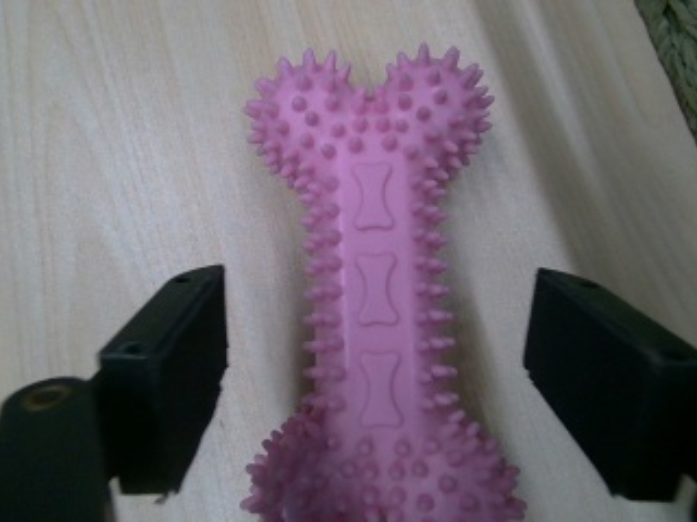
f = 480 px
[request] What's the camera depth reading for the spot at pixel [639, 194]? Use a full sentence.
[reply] The image puts the spot at pixel [639, 194] at a depth of 133 millimeters.
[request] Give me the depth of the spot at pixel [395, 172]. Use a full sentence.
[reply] Seen from the camera, the spot at pixel [395, 172] lies at a depth of 110 millimeters.
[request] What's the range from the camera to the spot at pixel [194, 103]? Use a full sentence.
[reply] The distance from the camera to the spot at pixel [194, 103] is 141 millimeters.
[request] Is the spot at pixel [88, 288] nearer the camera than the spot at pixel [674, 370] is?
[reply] no
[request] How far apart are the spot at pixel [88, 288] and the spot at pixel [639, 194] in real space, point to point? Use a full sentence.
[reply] The real-world distance between the spot at pixel [88, 288] and the spot at pixel [639, 194] is approximately 157 millimeters.
